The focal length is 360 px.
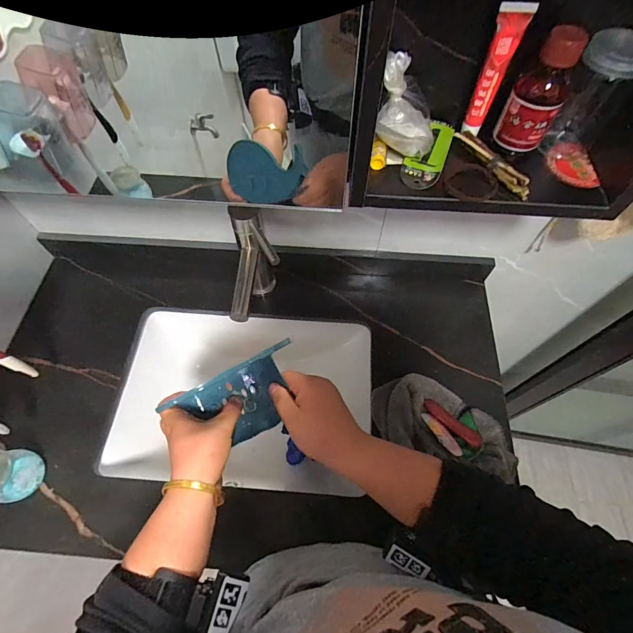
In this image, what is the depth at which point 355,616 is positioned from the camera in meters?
0.24

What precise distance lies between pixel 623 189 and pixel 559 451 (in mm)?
1133

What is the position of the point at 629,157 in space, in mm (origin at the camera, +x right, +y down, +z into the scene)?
(275, -140, 326)

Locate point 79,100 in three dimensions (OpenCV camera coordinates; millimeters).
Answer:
(-353, -322, 540)

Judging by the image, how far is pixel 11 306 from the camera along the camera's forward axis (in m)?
0.58

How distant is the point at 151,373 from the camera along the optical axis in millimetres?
616

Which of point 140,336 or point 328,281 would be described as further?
point 328,281

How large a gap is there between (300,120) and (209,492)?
22.90 inches

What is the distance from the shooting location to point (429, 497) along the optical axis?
0.33m

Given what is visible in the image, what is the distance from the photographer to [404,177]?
0.36 metres

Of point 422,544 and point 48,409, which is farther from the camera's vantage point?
point 48,409

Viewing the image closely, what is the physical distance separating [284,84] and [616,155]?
1.537 feet

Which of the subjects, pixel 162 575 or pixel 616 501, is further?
pixel 616 501

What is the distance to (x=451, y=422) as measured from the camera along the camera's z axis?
508 millimetres

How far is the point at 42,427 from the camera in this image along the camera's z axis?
0.53 meters

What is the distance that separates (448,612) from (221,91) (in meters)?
1.31

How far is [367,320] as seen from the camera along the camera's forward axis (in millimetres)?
613

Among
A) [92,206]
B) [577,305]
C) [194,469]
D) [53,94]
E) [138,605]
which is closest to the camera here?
[138,605]

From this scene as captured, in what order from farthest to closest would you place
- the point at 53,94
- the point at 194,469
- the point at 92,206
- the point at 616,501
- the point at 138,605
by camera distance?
the point at 616,501
the point at 92,206
the point at 53,94
the point at 194,469
the point at 138,605

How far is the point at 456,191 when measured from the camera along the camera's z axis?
353 millimetres

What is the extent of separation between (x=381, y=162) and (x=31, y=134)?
44.5 centimetres

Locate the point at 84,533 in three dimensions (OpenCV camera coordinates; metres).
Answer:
(-0.296, 0.277, 0.455)

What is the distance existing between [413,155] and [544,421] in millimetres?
1433
